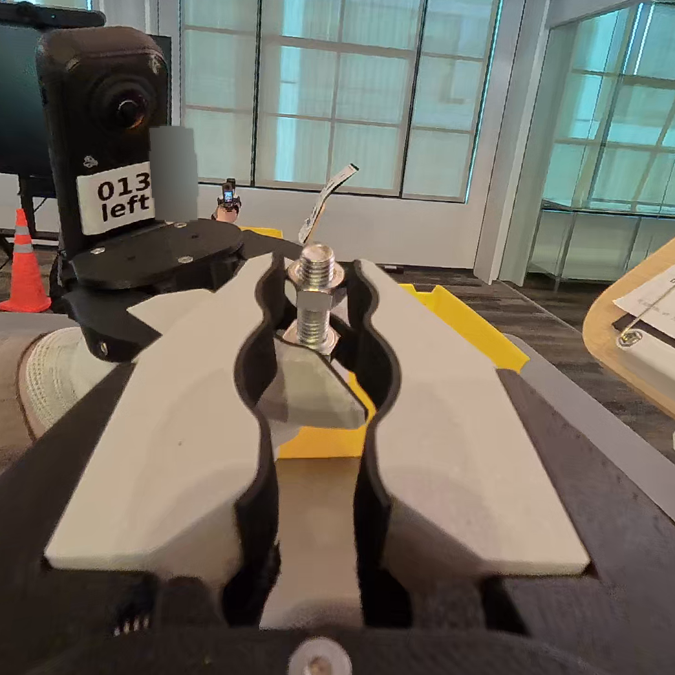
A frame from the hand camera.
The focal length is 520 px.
Input: How far into the scene is point <621, 392>, counting from the camera (m)?
Output: I'd say 3.289 meters.
Input: Can you tell how far point <488, 427> is from the camera (m)?
Output: The depth is 0.084 meters.
Input: Which is further off, point <99, 266> or point <346, 593>?
Output: Point <346, 593>, I'd say.
Input: How far back from the lens is point <283, 491> (m)?
Output: Close to 0.414 meters.
Input: What is the direct line distance between point <621, 392> and point <346, 593> (m)?
Output: That's roughly 3.433 meters.
Input: Find the distance between point <73, 162> and the camera. Measure in m.
Output: Its depth is about 0.194 meters.
Input: Has point <310, 20> got more than 9.9 meters of space between it and the camera?
Output: No.
